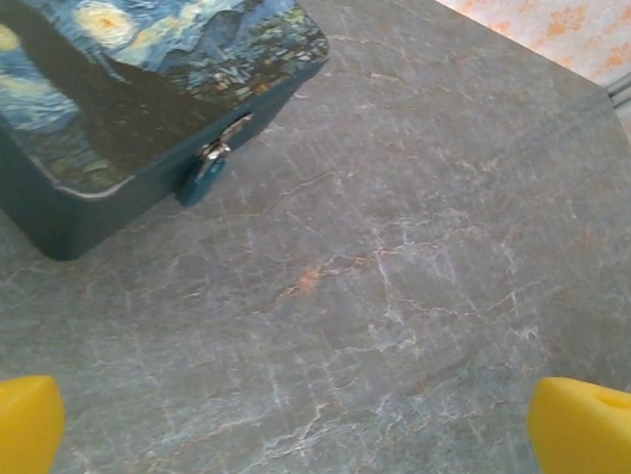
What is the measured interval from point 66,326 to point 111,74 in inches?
4.38

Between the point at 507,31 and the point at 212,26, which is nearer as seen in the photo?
the point at 212,26

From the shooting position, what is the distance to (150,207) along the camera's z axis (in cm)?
24.4

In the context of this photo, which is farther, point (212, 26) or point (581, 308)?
point (581, 308)

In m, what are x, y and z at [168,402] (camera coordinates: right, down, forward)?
(-0.068, 0.077, 0.215)

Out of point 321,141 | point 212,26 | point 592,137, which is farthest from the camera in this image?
point 592,137

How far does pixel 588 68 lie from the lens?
27.98 inches

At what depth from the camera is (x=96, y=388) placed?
201 mm

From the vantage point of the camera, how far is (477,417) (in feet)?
1.044

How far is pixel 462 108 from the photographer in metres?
0.462

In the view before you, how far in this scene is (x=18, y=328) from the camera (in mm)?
192

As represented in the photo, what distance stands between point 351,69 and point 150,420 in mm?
304

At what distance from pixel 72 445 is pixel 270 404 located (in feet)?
0.308

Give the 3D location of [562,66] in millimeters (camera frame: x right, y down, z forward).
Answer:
(360, -250, 696)

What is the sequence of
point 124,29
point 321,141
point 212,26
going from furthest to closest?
point 321,141, point 212,26, point 124,29

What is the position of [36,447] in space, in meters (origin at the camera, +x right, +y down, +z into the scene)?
(-0.052, 0.039, 0.084)

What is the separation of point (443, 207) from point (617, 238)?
0.276 m

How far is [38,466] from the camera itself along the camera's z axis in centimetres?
8.5

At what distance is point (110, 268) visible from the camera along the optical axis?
0.731 ft

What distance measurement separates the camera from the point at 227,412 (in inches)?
9.00

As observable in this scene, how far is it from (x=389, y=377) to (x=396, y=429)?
0.029 meters

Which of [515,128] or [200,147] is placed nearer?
[200,147]

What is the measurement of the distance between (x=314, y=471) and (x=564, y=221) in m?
0.375
